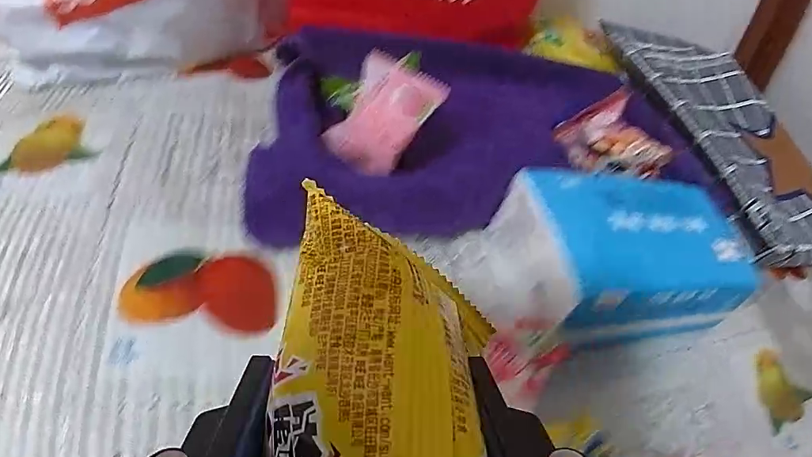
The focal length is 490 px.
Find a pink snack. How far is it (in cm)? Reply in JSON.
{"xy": [384, 112], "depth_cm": 28.1}
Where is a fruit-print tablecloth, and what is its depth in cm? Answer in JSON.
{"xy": [4, 329], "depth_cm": 19.6}
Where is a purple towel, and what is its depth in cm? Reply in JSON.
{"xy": [455, 139], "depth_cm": 35.7}
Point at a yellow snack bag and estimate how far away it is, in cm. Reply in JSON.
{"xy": [384, 393], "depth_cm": 8.9}
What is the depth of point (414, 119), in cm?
28.1
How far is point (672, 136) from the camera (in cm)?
36.6
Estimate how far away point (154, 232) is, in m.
0.255
